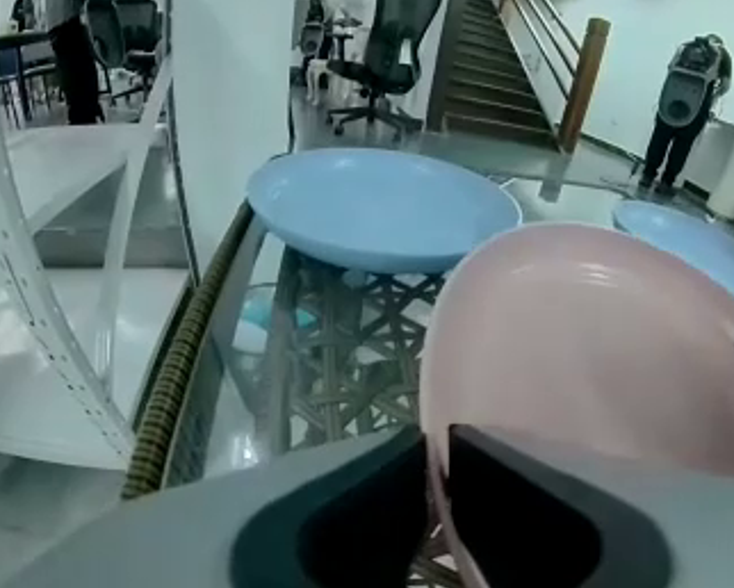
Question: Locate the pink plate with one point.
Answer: <648, 358>

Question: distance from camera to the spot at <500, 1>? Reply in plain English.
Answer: The spot at <500, 1> is at a depth of 3388 millimeters.

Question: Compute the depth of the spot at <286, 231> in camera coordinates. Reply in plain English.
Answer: The estimated depth of the spot at <286, 231> from the camera is 225 millimeters.

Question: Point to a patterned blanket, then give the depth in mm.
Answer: I can't spot any patterned blanket.

